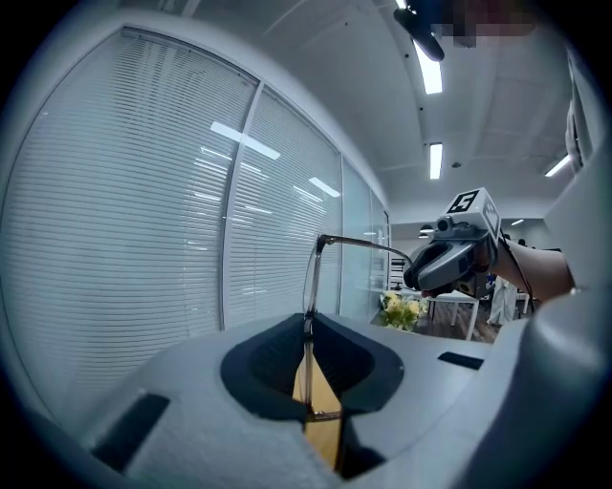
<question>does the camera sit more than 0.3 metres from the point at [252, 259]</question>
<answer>yes</answer>
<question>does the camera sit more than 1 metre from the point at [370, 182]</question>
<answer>yes</answer>
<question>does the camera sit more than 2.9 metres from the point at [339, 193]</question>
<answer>no</answer>
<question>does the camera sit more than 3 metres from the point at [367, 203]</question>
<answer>no</answer>
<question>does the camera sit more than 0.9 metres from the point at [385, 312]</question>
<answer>no</answer>
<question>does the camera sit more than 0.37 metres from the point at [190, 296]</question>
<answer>yes</answer>
